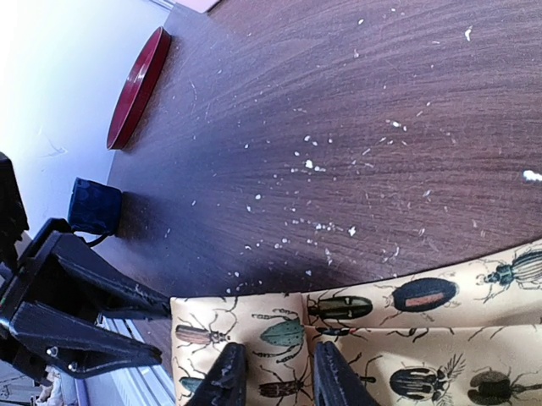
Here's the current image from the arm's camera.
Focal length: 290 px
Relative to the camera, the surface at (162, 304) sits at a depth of 0.141 meters.
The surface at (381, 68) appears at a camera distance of 0.124 meters.
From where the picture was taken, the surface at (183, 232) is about 0.234 meters away.
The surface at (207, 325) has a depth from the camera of 0.097 meters.
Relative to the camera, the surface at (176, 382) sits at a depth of 0.097 meters.
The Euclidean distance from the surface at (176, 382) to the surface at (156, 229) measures 0.212 meters.
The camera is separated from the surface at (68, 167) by 0.585 meters.
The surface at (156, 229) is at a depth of 0.286 meters.
